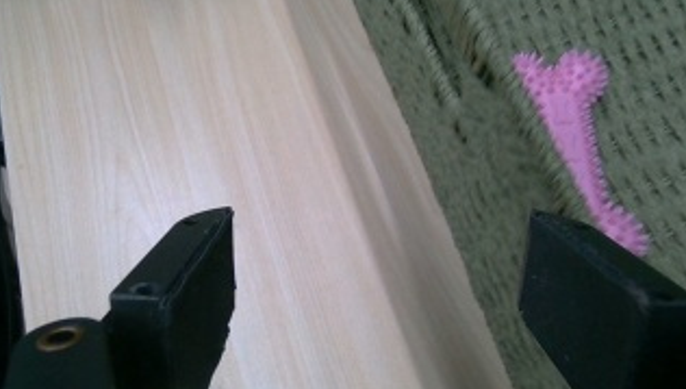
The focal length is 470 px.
Checking: how far is the toy at (572, 129) from my camera right now?
=> Its depth is about 23.2 cm.
Work out how far pixel (44, 172) is from the toy at (572, 129).
=> I'd say 29.8 cm.
Can you tell how far pixel (344, 274) is from the camera?
=> About 24.8 cm from the camera.
Which has the larger distance to the camera, pixel (626, 105) or pixel (109, 38)?
=> The farther one is pixel (109, 38).
Let me know the depth of pixel (72, 161).
=> Its depth is about 28.3 cm.
How far is pixel (18, 135) from me, looking through this camera?
=> It's roughly 29.2 cm from the lens.
Report the depth value at pixel (578, 201).
=> Close to 10.7 cm.
Distance of pixel (44, 172) from camera < 20 cm?
=> No.
